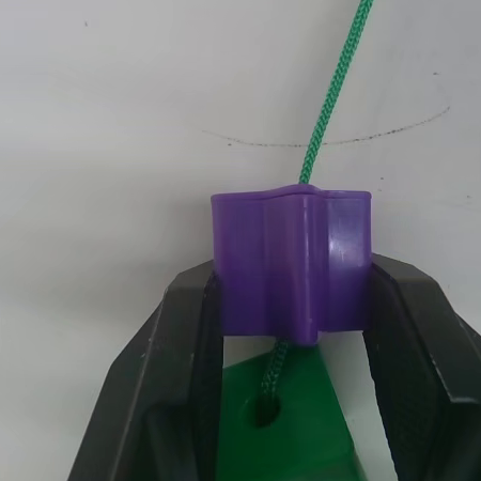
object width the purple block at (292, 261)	32 mm
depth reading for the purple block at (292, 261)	81 mm
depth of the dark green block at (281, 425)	87 mm
